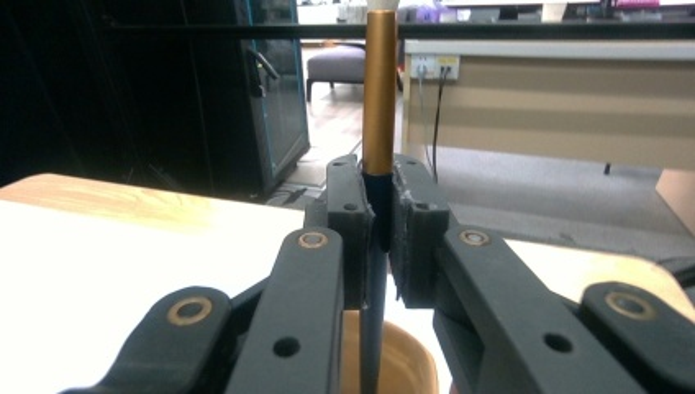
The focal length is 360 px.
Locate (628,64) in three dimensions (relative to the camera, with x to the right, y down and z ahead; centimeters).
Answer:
(87.3, -41.2, 109.1)

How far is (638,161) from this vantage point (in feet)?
3.98

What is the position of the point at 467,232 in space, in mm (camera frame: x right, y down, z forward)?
(27, 8, 80)

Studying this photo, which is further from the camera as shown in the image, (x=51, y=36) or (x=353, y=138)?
(x=353, y=138)

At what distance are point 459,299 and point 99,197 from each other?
1.688 feet

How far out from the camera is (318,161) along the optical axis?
2110 mm

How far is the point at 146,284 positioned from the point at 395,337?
23.0cm

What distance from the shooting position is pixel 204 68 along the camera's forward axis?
1222mm

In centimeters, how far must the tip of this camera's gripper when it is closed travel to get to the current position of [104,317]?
25.3

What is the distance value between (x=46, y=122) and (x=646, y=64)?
1887 mm

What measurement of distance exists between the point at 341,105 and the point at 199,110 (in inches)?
82.18

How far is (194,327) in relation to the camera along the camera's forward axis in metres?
0.06

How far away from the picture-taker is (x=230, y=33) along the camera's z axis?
1.03 m

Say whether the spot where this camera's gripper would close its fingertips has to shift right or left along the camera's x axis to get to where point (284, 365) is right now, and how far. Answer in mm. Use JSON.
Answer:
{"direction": "left", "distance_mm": 17}

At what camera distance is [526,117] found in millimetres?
1266

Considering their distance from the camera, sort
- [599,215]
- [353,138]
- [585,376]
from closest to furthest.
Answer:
[585,376]
[599,215]
[353,138]

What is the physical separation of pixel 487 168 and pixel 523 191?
0.952ft

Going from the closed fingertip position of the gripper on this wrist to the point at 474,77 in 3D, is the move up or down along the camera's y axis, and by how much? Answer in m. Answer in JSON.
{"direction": "up", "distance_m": 0.434}

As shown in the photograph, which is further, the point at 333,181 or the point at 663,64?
the point at 663,64

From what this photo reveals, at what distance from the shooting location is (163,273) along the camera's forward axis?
0.988 feet

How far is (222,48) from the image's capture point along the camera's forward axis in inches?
48.61

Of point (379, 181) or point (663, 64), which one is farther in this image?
point (663, 64)

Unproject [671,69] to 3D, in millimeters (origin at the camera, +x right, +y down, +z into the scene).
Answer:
(974, -384, 1061)

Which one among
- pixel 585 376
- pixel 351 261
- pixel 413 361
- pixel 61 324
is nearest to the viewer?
pixel 585 376

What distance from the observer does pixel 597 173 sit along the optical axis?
192.2 centimetres

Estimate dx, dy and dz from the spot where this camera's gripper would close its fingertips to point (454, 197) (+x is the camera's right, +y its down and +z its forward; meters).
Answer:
(0.533, -0.009, 1.665)

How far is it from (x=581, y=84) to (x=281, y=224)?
121.0cm
